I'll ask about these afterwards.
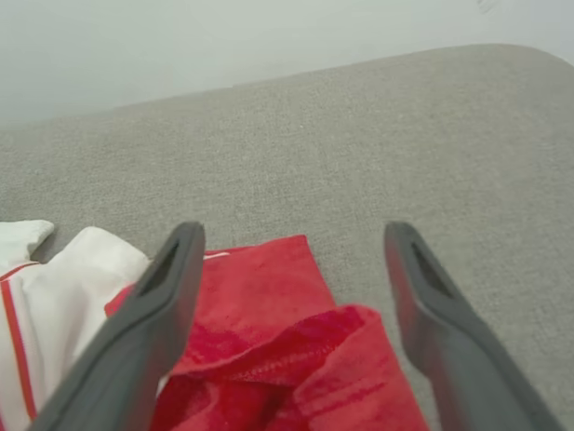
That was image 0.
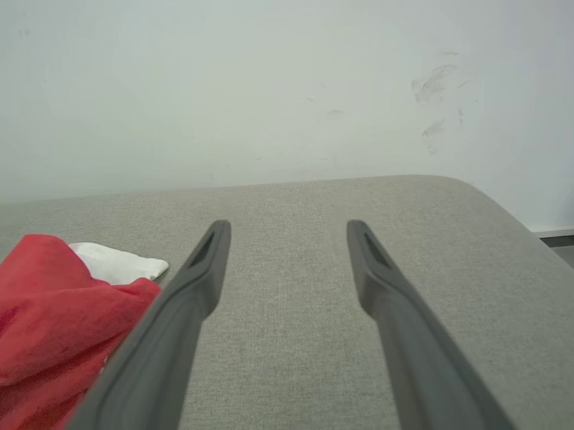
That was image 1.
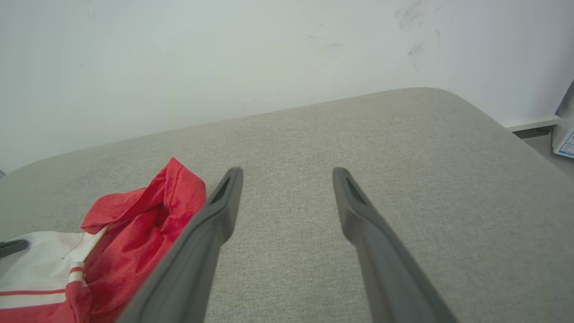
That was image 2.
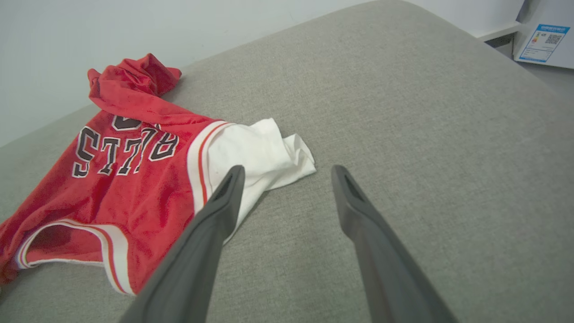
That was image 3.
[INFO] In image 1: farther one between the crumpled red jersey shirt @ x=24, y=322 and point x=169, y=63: point x=169, y=63
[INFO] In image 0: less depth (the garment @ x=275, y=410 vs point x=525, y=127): the garment @ x=275, y=410
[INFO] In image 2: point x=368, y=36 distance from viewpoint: 21.4 in
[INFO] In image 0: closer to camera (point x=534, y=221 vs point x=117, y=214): point x=534, y=221
